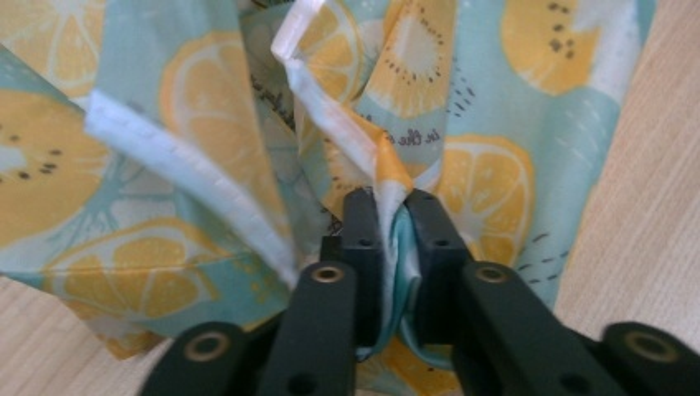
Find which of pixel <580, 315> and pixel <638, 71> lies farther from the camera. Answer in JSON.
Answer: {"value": "pixel <638, 71>"}
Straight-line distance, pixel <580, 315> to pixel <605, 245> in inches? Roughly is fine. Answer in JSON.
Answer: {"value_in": 1}
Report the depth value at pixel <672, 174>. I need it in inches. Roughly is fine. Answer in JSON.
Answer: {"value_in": 5}
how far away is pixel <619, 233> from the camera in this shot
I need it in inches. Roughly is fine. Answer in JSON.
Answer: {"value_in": 5}
